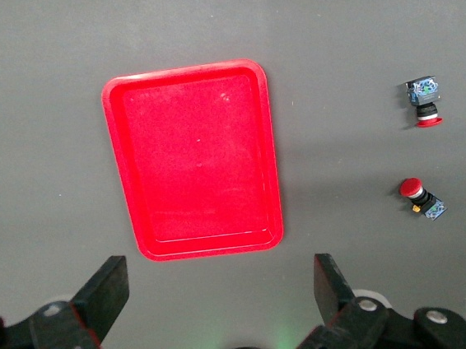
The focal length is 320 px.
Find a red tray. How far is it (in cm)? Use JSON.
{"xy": [191, 130], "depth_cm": 54.8}
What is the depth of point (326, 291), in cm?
12.8
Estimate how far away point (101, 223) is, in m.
0.596
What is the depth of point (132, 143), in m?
0.554
